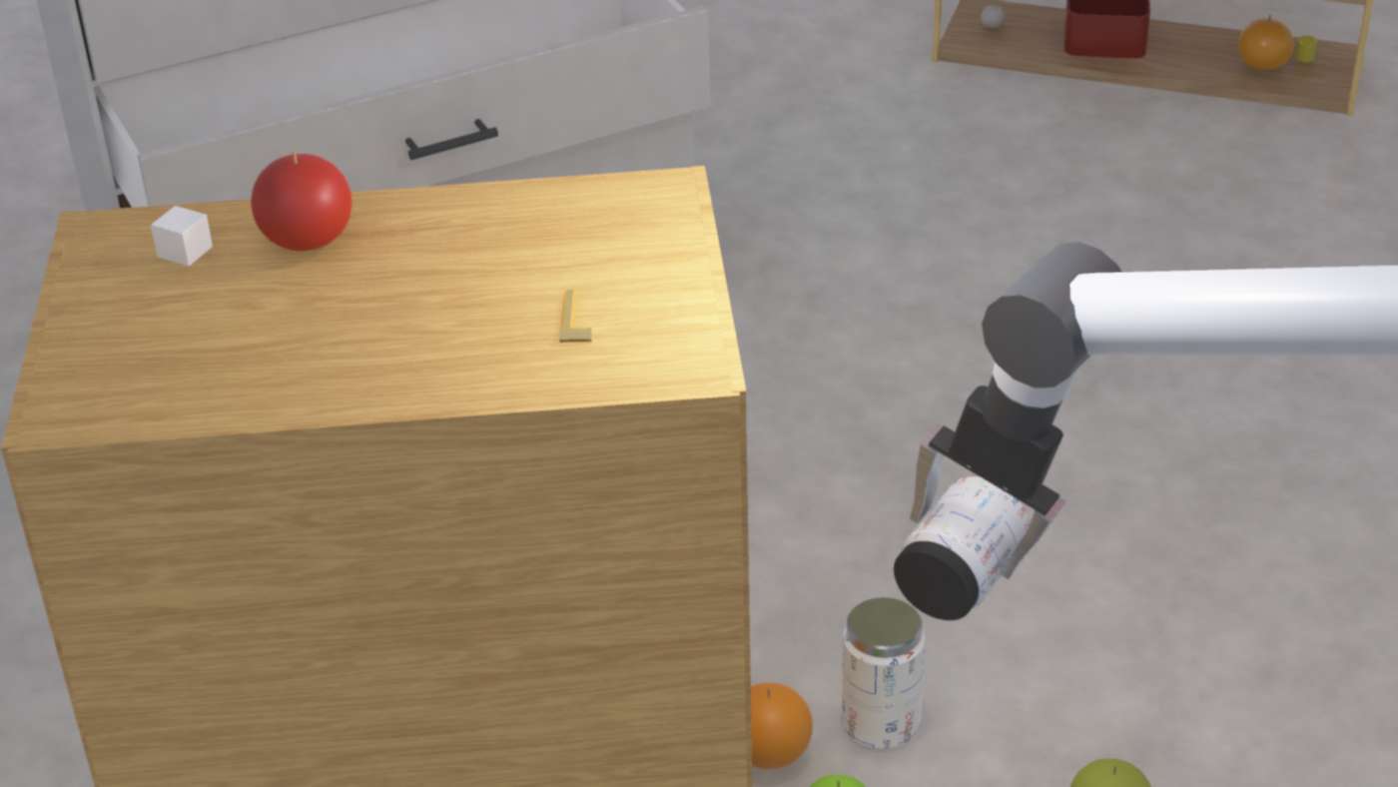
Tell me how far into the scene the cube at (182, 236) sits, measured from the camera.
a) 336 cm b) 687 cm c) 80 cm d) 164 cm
d) 164 cm
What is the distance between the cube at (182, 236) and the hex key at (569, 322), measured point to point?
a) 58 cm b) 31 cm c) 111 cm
b) 31 cm
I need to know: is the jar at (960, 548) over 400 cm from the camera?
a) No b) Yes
a) No
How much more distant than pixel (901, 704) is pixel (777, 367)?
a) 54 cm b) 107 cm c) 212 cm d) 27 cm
a) 54 cm
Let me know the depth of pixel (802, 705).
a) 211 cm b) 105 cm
a) 211 cm
